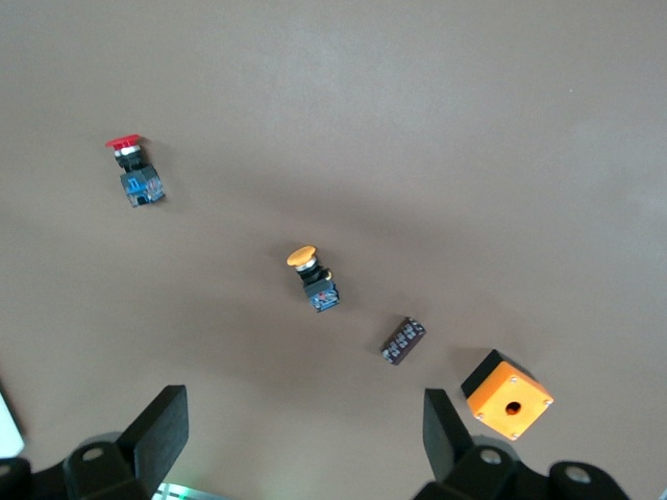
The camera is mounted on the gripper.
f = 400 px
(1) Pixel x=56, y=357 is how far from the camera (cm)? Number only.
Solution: 57
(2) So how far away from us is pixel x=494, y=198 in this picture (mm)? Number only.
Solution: 501
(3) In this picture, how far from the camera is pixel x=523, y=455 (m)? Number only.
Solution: 0.61
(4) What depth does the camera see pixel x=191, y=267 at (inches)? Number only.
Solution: 21
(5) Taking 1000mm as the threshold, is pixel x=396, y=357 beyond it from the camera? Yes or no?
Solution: no
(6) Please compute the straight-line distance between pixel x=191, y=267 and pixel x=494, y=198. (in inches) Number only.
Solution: 16
